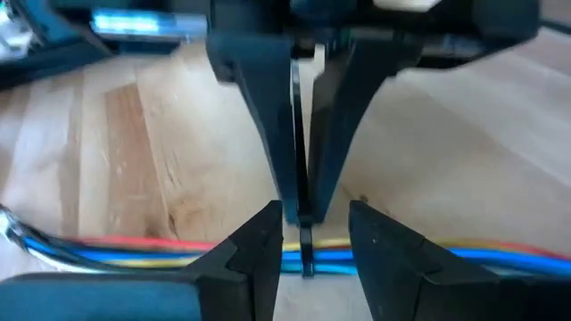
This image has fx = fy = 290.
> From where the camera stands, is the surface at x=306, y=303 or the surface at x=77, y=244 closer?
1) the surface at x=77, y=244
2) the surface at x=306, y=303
2)
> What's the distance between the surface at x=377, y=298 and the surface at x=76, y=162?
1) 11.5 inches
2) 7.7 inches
2)
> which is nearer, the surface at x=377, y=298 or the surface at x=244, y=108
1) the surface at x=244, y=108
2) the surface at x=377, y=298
2)
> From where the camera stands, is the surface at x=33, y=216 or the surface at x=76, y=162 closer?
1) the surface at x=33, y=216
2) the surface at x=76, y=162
1)
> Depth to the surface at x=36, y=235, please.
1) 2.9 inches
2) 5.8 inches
2)
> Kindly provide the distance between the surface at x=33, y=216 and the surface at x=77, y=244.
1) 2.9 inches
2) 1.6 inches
2)
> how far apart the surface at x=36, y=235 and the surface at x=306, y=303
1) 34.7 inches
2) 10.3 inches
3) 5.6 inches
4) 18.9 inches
3)
